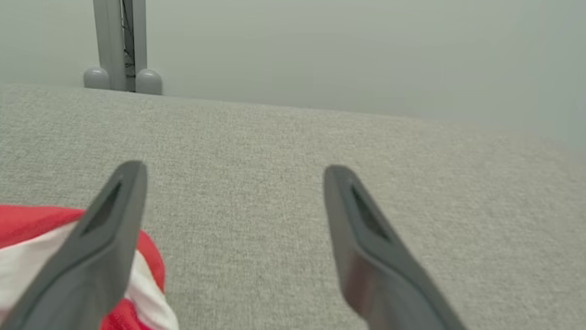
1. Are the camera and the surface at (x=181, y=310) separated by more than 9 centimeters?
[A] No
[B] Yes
B
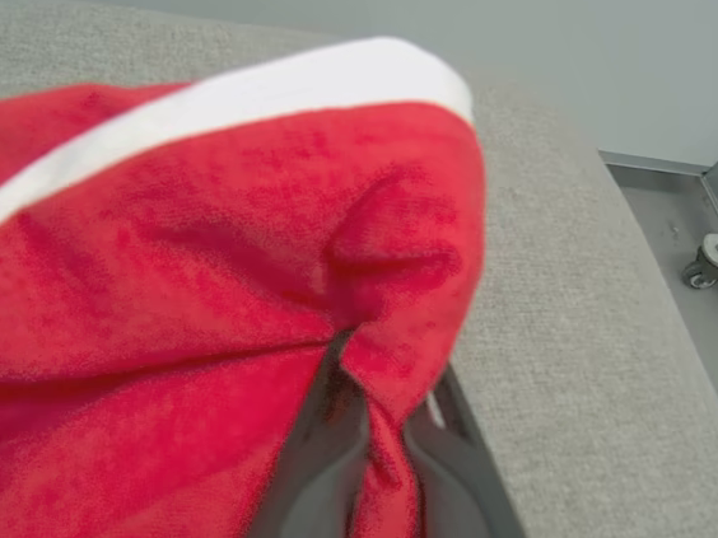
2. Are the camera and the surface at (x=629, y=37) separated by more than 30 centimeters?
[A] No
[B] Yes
B
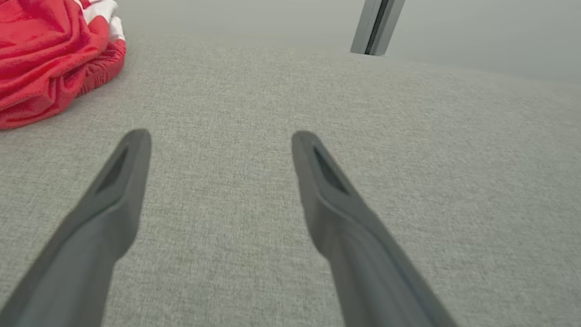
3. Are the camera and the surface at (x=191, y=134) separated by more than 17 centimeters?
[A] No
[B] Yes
B
